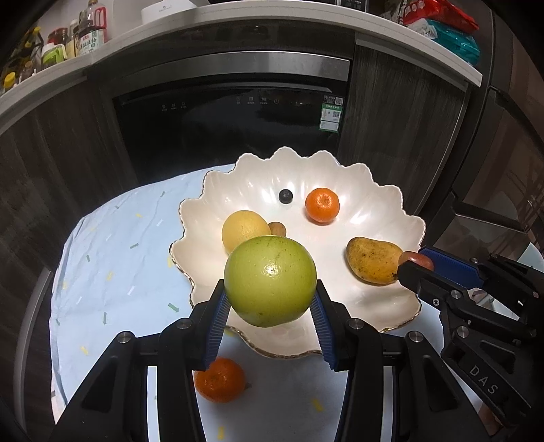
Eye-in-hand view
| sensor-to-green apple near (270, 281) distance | 8.6 centimetres |
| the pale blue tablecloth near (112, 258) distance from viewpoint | 23.9 centimetres |
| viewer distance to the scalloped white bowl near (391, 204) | 25.0 centimetres |
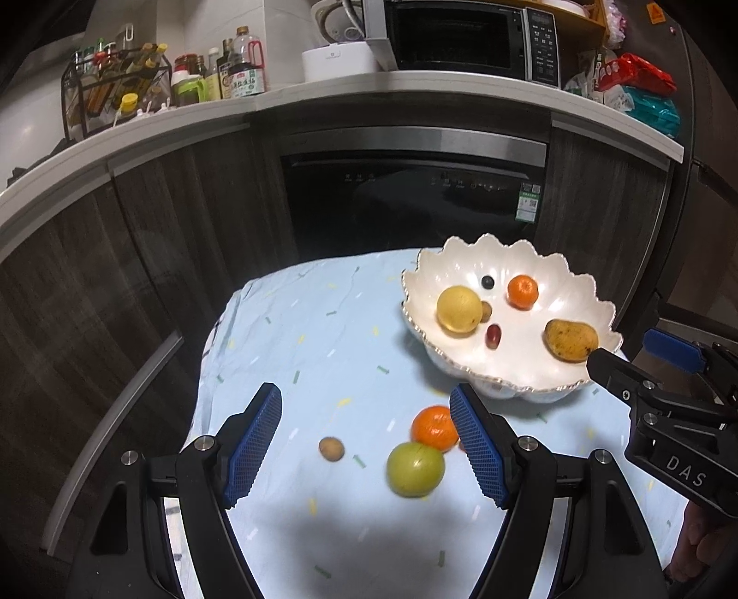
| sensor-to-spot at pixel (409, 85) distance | 38.6 centimetres |
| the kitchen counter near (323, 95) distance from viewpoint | 43.9 centimetres |
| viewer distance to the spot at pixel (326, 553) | 16.6 centimetres |
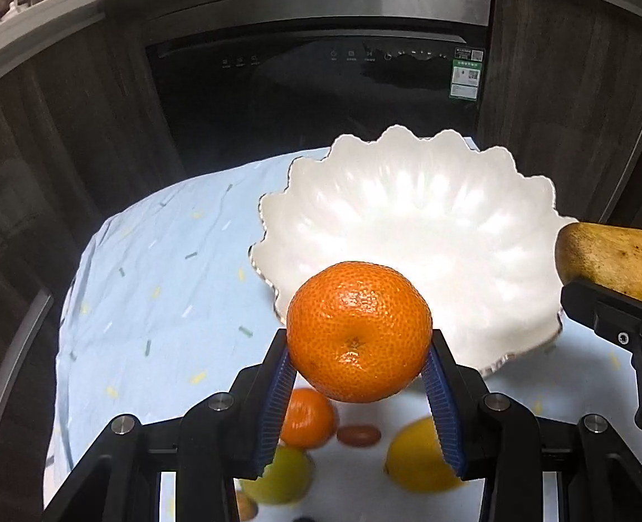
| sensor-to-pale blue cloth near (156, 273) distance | 34.6 centimetres |
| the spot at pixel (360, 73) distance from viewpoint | 47.0 centimetres |
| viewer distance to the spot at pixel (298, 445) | 21.0 centimetres |
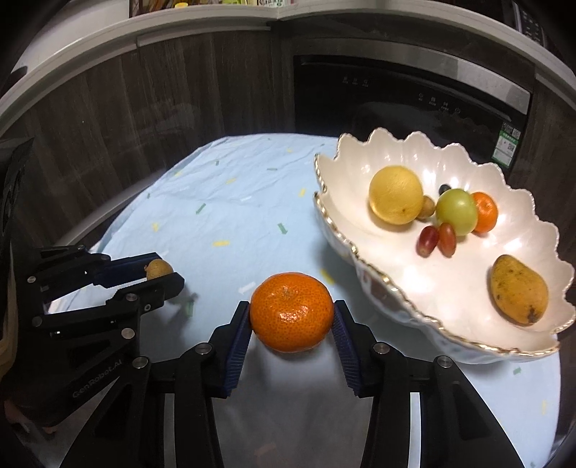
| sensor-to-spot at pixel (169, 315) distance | 15.1 centimetres |
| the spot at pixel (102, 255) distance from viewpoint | 11.6 centimetres |
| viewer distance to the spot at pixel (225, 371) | 6.6 centimetres |
